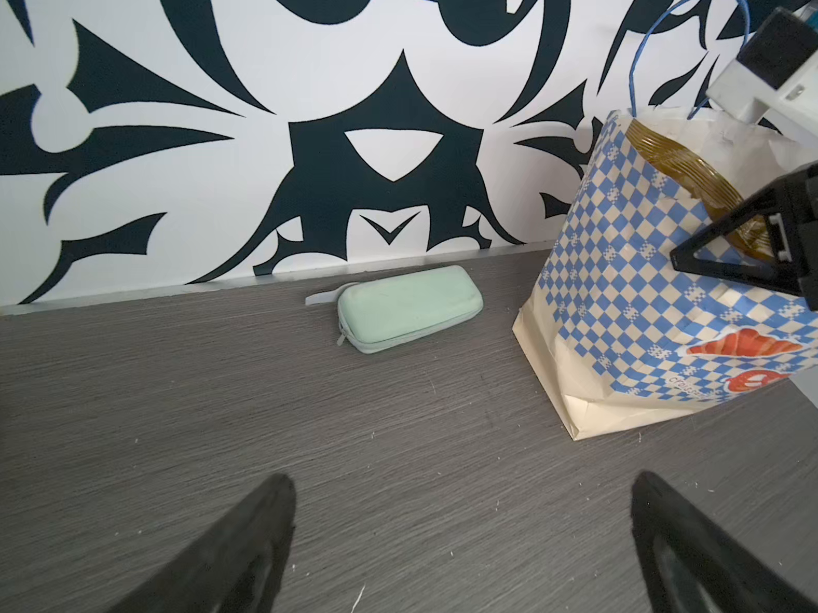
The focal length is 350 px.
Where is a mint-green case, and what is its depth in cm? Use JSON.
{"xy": [392, 310], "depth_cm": 41.0}
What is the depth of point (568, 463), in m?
0.383
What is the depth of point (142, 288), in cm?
41.8
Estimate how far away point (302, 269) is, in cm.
49.0
